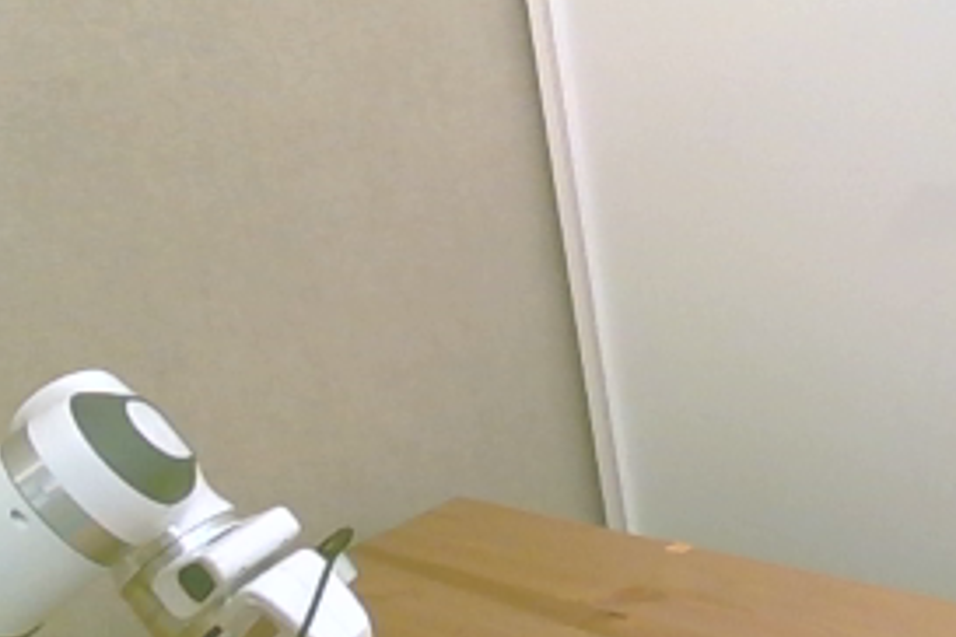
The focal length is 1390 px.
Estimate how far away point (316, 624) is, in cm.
80.7
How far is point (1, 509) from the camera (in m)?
0.760
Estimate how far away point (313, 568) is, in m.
0.828
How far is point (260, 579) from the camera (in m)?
0.813
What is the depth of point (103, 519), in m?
0.772
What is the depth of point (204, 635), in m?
0.860
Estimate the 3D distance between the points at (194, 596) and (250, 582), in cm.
4.8
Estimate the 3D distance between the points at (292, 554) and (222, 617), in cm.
5.8
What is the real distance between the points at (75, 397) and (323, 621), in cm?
19.1
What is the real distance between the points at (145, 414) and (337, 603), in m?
0.159
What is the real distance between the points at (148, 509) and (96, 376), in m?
0.138
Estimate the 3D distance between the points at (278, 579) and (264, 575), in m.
0.009
